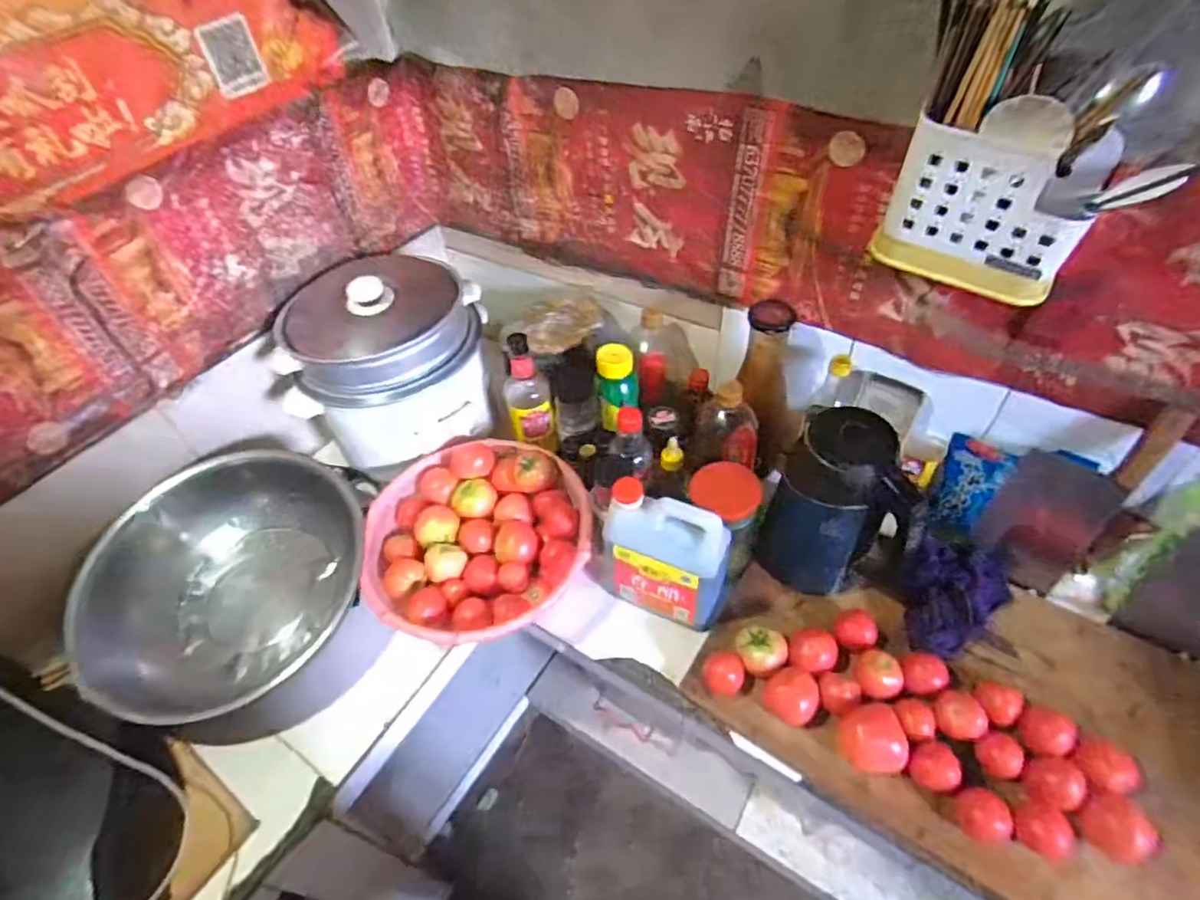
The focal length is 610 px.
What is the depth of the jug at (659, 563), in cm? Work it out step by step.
Endpoints: (603, 527), (727, 583)
Real span ≈ 17.9 cm
Span in pixels = √((727 − 603)² + (583 − 527)²) = 136 px
Distance = focal length × real span ÷ span in pixels = 610 × 17.9 ÷ 136 = 80.3 cm
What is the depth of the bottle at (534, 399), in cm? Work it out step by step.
Endpoints: (517, 332), (543, 448)
Real span ≈ 18.8 cm
Span in pixels = √((543 − 517)² + (448 − 332)²) = 119 px
Distance = focal length × real span ÷ span in pixels = 610 × 18.8 ÷ 119 = 96.4 cm
